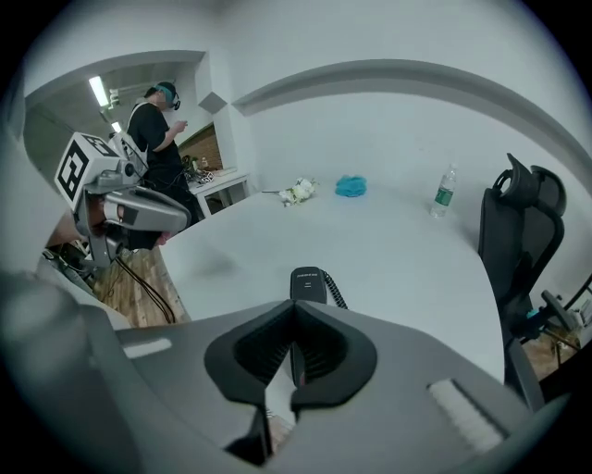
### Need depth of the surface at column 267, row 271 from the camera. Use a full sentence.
The surface at column 267, row 271 sits 0.307 metres from the camera.

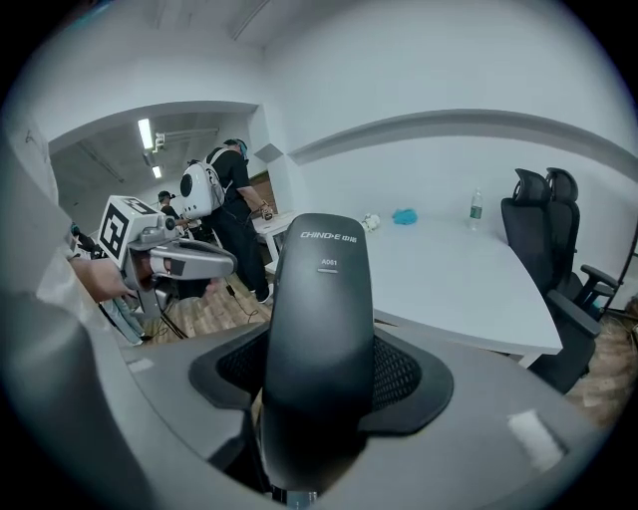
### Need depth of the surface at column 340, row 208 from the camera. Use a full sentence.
The surface at column 340, row 208 sits 1.566 metres from the camera.

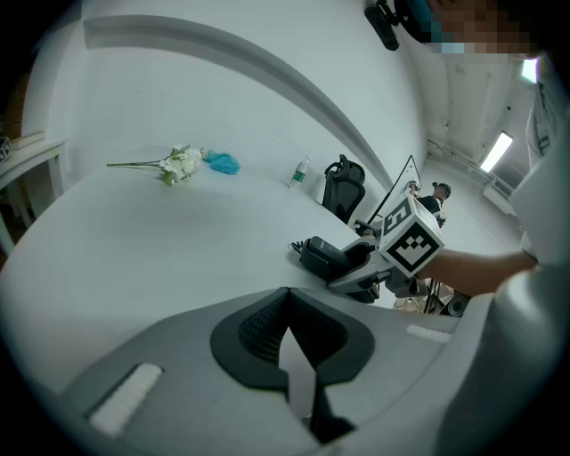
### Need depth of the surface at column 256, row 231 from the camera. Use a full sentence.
The surface at column 256, row 231 sits 0.301 metres from the camera.

